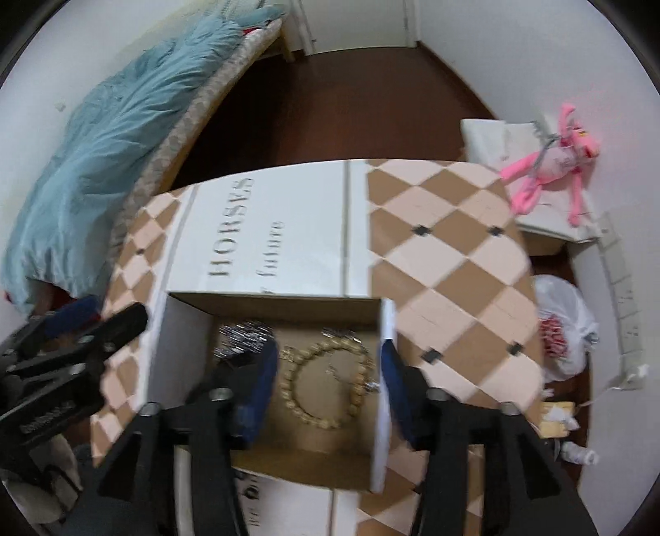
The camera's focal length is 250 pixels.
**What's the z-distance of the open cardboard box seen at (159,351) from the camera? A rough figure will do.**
17 centimetres

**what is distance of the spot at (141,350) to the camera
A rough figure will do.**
25 centimetres

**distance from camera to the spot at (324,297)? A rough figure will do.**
16 centimetres

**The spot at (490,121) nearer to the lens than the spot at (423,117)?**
yes

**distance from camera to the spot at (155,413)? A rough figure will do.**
6 centimetres

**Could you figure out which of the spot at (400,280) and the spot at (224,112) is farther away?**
the spot at (224,112)

